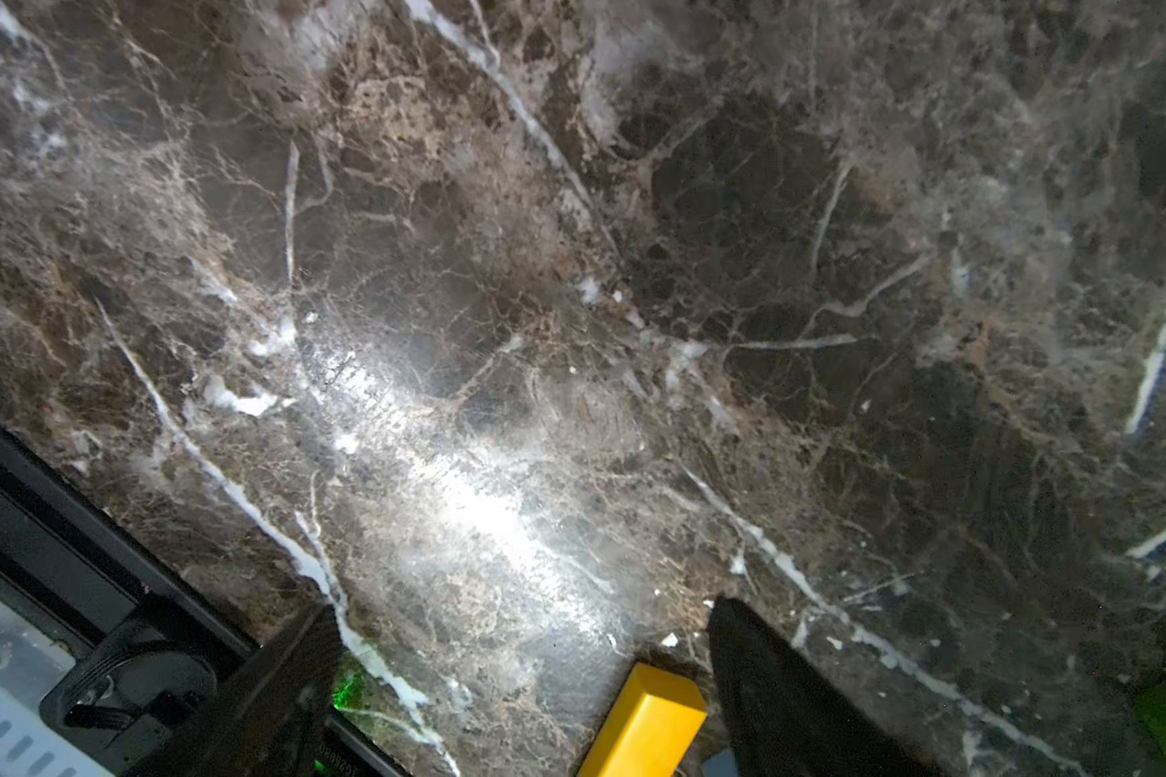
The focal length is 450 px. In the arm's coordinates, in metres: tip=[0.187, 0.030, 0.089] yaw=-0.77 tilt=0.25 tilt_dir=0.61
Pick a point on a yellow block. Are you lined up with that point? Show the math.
Yellow block: at (654, 722)
Going straight down, the gripper lands at: (508, 459)
Error right in the picture ≈ 0.059 m
Error up in the picture ≈ -0.102 m
Picture right, in the arm's axes = (cos(yaw), sin(yaw)) = (cos(-0.77), sin(-0.77)) = (0.718, -0.696)
Picture up, in the arm's axes = (-sin(yaw), cos(yaw)) = (0.696, 0.718)
Move = error right · picture right + error up · picture up = 0.059 · (0.718, -0.696) + (-0.102) · (0.696, 0.718) = (-0.029, -0.114) m
Goal = tip + move = (0.187, 0.030) + (-0.029, -0.114) = (0.158, -0.084) m
Distance to move = √((-0.029)² + (-0.114)²) = 0.118 m
Lined up (within 0.02 m)? 0.118 ≥ 0.02, so no
